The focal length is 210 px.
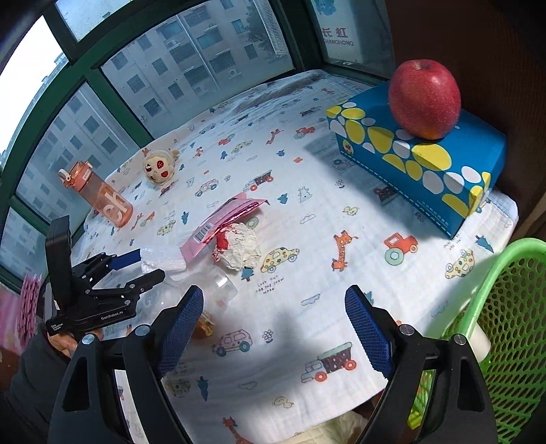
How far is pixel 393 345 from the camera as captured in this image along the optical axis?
6.4 centimetres

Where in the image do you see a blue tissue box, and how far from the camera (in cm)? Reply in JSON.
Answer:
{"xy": [427, 164], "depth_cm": 15.0}

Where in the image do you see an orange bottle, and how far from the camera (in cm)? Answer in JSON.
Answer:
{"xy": [102, 198], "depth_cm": 38.1}

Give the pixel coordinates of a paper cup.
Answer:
[479,342]

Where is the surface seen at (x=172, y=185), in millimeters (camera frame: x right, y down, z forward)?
(-234, -110, 445)

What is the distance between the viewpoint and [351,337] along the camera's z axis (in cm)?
17.5

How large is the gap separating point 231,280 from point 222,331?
0.221 ft

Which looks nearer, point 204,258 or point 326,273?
point 326,273

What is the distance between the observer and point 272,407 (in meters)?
0.160

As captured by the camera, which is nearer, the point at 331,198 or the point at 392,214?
the point at 392,214

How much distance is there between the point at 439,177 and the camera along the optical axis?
14.3 centimetres

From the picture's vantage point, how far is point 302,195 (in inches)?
11.55

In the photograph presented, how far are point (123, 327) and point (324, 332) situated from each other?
13.62 inches

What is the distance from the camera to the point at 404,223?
21.3 centimetres

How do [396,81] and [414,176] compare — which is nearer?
[396,81]

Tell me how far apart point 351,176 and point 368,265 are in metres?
0.136

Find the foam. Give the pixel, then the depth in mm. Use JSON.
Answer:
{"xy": [167, 260], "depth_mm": 251}

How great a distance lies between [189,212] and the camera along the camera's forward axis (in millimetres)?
366

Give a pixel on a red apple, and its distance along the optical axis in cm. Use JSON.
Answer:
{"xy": [423, 99], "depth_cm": 12.0}

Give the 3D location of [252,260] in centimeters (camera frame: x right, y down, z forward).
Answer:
(-2.4, 3.3, 25.1)

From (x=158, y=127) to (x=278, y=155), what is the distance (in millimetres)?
475

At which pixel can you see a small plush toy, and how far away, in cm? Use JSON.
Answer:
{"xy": [159, 167], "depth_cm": 42.3}

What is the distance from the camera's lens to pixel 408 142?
16.6cm
